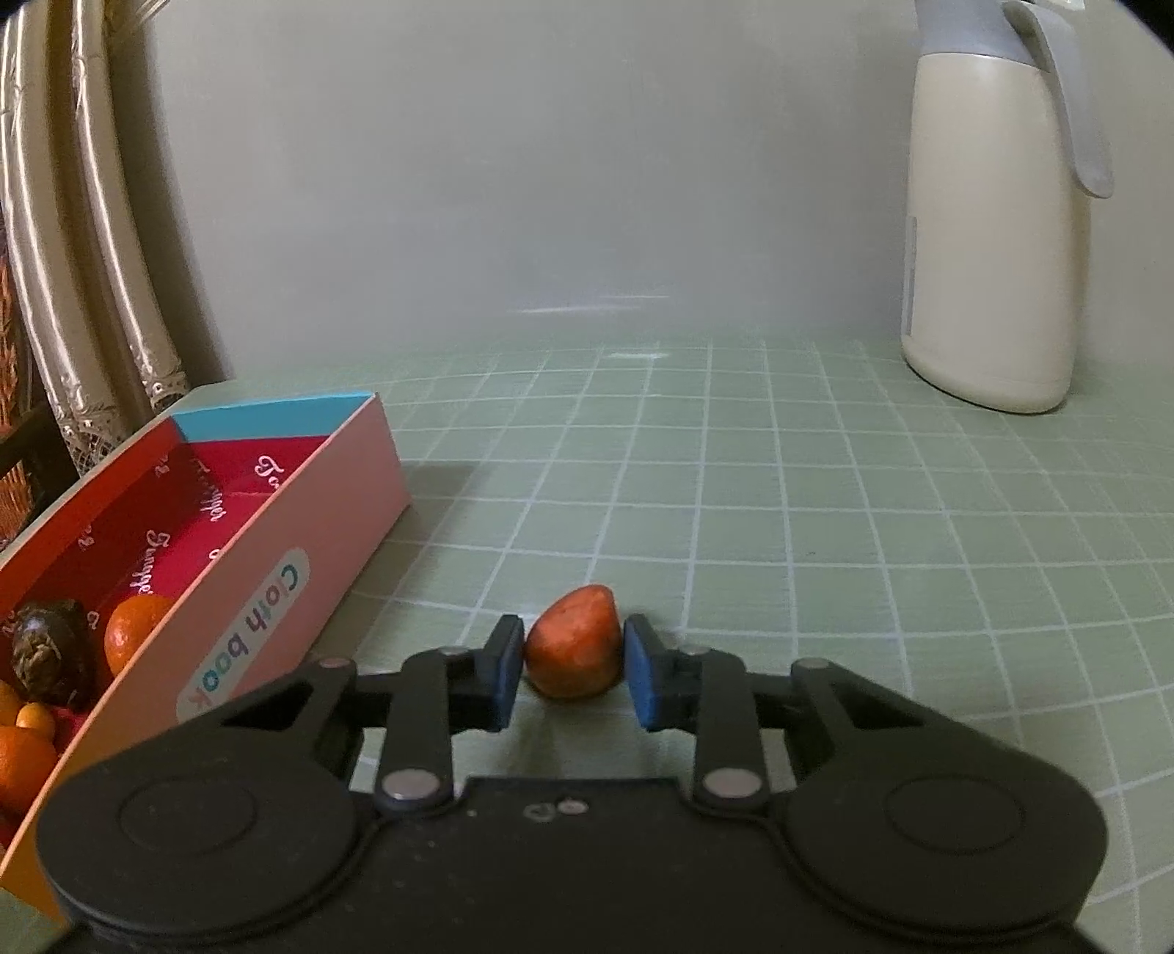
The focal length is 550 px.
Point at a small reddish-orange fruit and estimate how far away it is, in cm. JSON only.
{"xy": [574, 640], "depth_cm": 13.4}
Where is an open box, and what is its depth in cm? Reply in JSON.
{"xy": [295, 557], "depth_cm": 17.7}
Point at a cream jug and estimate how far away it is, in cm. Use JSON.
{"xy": [990, 220], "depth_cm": 19.8}
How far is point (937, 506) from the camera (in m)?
0.201
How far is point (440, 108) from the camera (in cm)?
36.0
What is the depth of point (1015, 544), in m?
0.172
